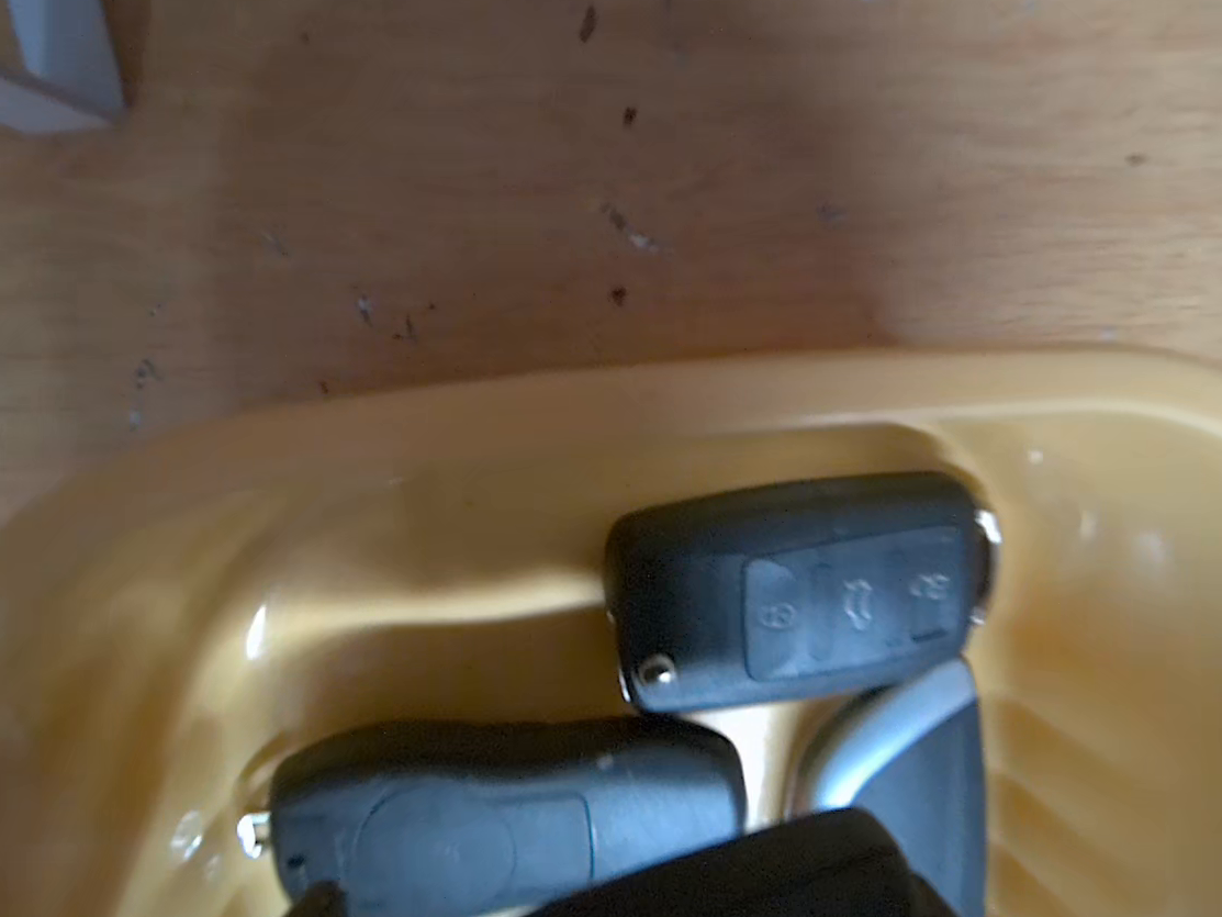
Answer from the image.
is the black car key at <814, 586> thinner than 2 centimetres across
no
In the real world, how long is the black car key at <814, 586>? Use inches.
The maximum extent of the black car key at <814, 586> is roughly 2.6 inches.
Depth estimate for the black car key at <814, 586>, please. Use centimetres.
The distance from the camera to the black car key at <814, 586> is 12.0 centimetres.
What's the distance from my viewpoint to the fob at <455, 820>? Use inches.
The fob at <455, 820> is at a depth of 4.8 inches.
